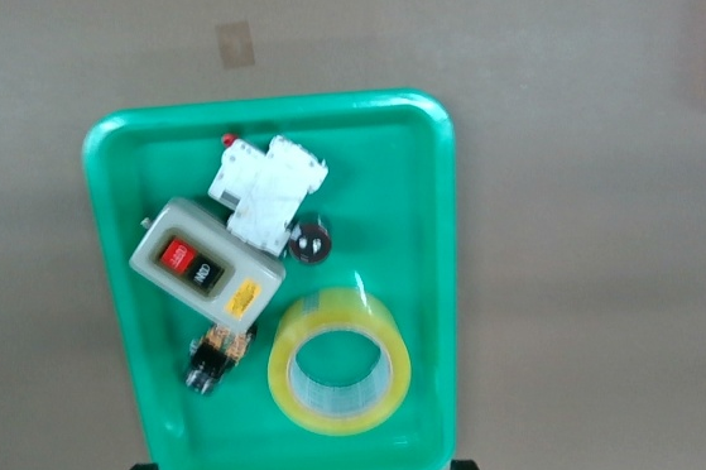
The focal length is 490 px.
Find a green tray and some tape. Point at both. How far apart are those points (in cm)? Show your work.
Green tray: at (226, 445), depth ≈ 44.9 cm
Tape: at (355, 407), depth ≈ 40.3 cm
Gap in the image plane ≈ 12.6 cm
Depth gap = 44.9 - 40.3 = 4.6 cm
Distance = √(gap in the image plane² + depth gap²) = √(12.6² + 4.6²) = 13.4 cm
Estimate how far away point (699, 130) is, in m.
0.38
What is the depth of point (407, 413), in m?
0.45
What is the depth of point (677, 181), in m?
0.39
